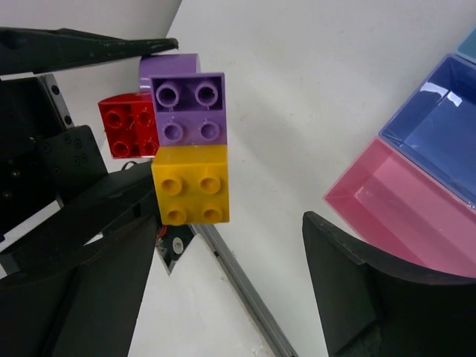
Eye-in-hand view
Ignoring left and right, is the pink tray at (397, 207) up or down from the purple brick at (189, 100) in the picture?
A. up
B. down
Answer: B
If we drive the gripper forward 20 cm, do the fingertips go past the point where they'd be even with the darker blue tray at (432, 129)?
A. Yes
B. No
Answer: A
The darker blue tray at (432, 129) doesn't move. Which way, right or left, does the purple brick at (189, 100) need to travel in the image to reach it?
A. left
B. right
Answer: B
